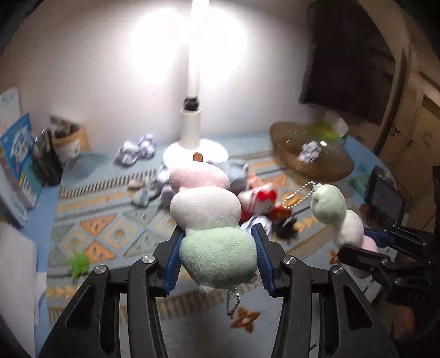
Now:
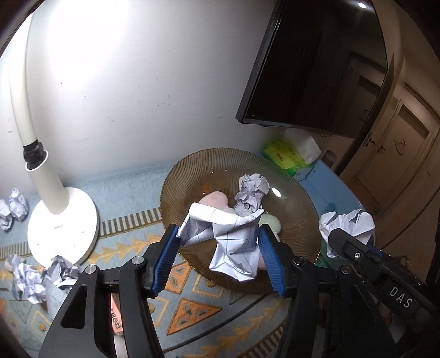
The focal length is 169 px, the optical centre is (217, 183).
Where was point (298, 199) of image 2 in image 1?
[337, 148]
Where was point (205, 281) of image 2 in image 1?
[296, 184]
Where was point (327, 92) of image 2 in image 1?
[344, 86]
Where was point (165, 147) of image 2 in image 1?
[257, 121]
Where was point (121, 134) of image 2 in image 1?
[235, 109]
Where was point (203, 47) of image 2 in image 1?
[276, 64]
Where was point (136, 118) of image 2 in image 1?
[244, 101]
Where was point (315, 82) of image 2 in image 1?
[336, 80]
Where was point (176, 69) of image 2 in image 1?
[264, 75]
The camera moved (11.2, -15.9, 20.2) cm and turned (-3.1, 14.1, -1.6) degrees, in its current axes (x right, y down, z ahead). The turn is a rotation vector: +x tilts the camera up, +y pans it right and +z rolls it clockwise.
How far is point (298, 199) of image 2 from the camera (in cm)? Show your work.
Match in image 1: (337, 148)
Lens distortion: too large to triangulate
Depth ≈ 30.6 cm
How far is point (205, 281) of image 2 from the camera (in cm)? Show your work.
Match in image 1: (296, 184)
Lens distortion: too large to triangulate
Depth ≈ 21.6 cm
